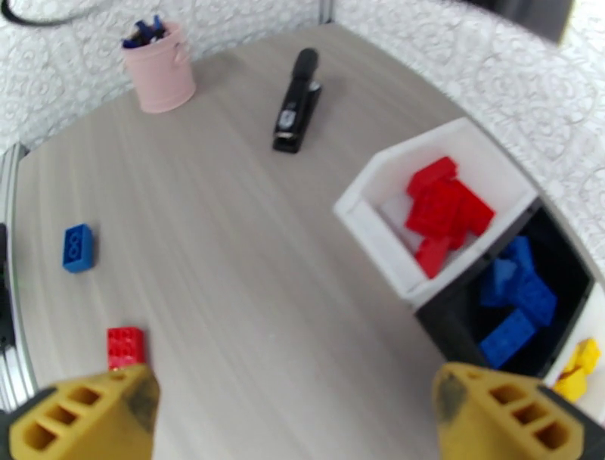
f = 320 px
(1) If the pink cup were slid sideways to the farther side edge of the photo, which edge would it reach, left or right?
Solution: right
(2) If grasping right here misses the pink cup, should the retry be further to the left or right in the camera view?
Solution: left
